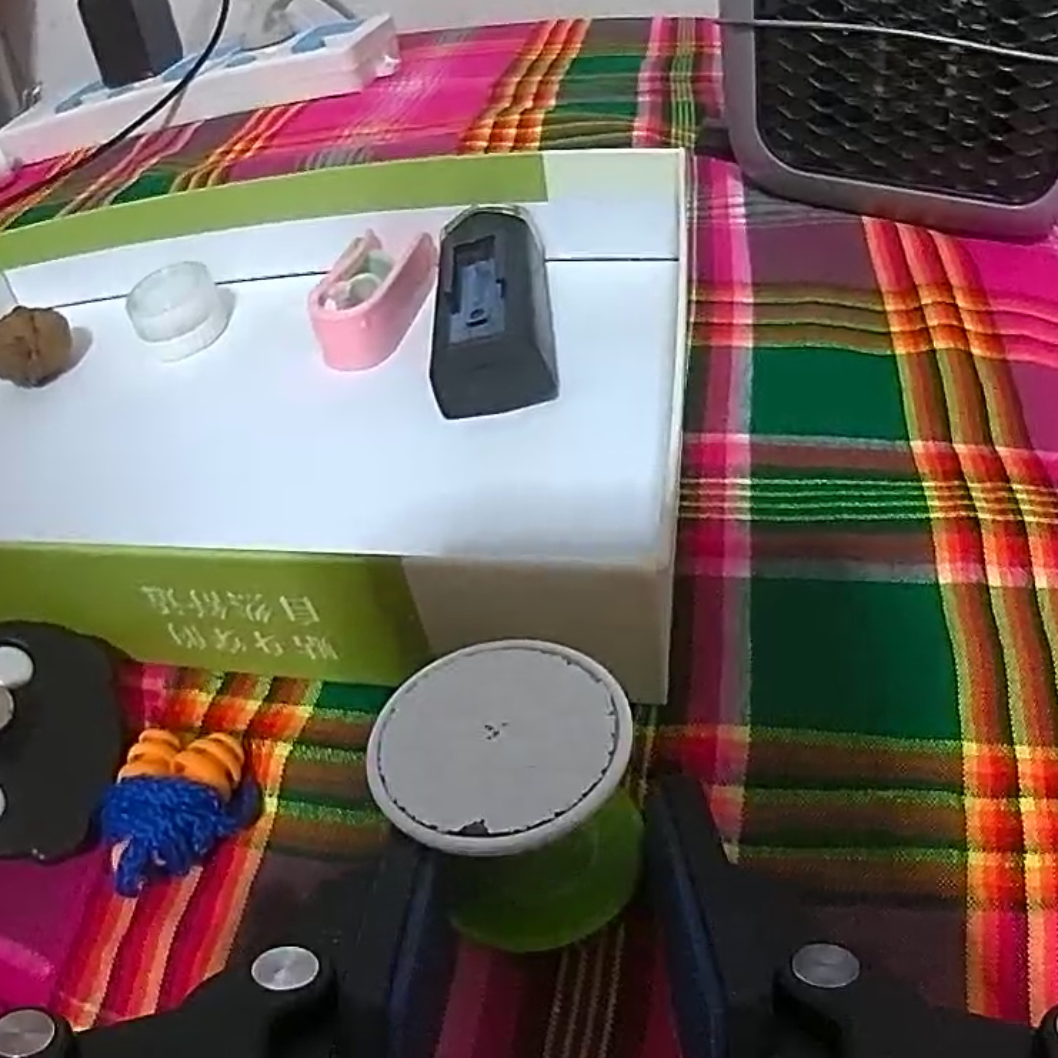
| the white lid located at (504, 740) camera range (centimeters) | 10.7 |
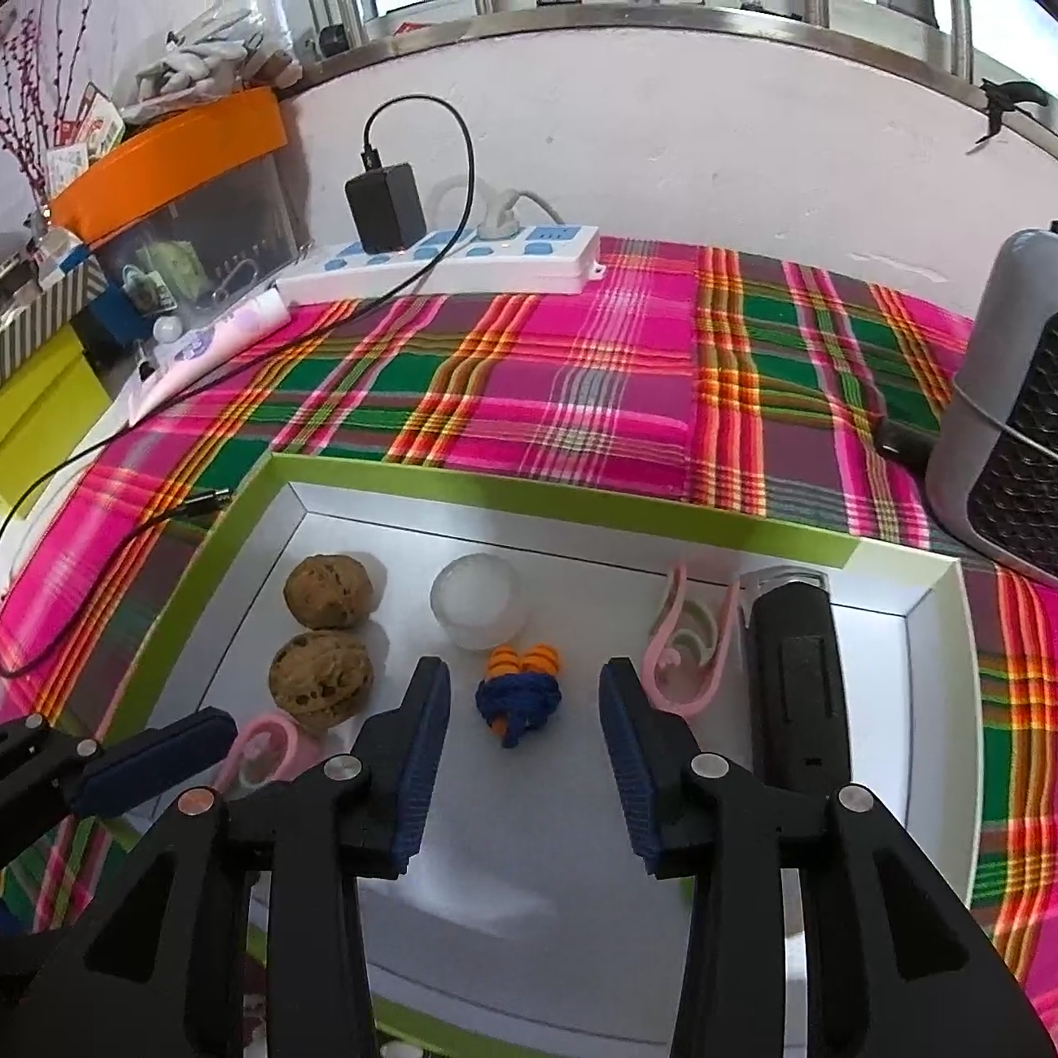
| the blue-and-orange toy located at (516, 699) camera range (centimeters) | 12.6 |
